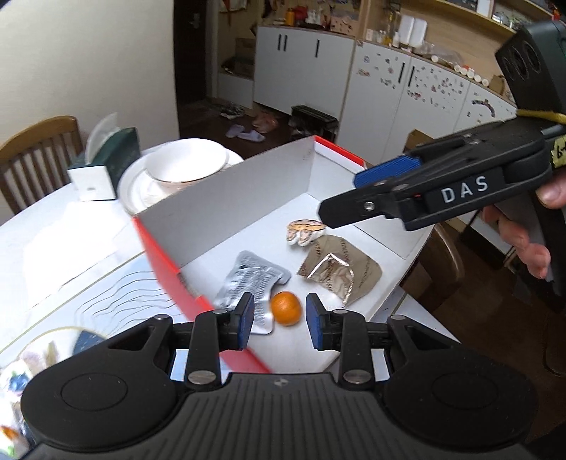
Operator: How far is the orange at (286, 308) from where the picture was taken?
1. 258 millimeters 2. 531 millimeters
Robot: 1. 258 millimeters
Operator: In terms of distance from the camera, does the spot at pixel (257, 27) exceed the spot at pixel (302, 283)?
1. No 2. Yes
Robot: 2. Yes
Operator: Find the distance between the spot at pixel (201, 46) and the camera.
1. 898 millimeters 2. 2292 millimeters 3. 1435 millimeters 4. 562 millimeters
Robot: 2. 2292 millimeters
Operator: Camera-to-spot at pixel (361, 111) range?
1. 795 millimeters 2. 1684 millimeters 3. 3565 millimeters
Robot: 2. 1684 millimeters
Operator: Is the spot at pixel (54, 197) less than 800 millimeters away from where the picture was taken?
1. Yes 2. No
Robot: 1. Yes
